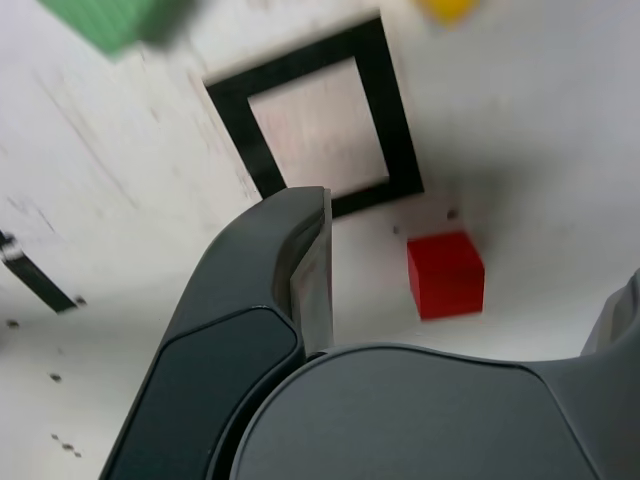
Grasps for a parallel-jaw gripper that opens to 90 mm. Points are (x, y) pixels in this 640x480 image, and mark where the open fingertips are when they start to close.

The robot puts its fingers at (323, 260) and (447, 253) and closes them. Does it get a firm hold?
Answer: No

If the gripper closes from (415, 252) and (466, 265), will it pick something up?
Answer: No

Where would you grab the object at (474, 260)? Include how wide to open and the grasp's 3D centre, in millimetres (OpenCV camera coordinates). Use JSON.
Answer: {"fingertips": [[393, 274], [485, 259]], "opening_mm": 63, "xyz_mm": [84, 18, 268]}

